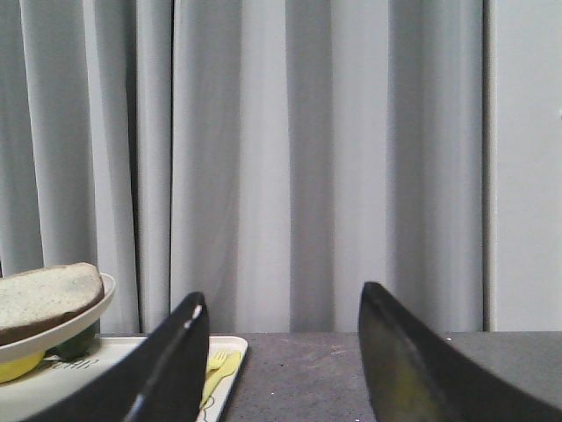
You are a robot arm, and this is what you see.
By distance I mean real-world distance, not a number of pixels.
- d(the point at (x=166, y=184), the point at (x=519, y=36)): 62 cm
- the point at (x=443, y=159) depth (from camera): 74 cm
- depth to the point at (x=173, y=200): 77 cm
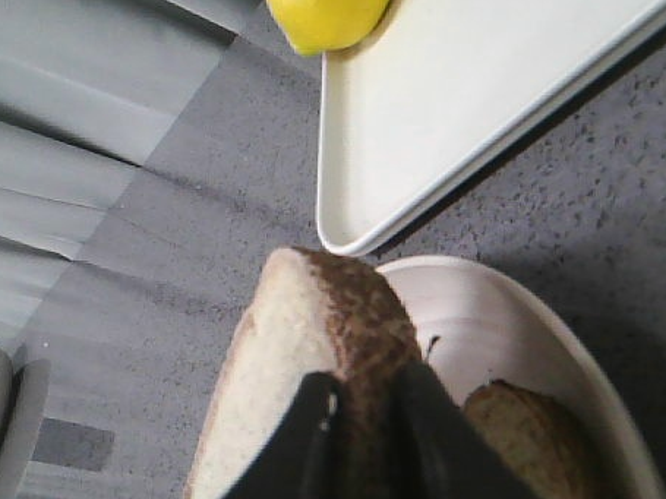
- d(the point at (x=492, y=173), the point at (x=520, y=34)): 5 cm
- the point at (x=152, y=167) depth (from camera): 71 cm
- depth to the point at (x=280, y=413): 15 cm
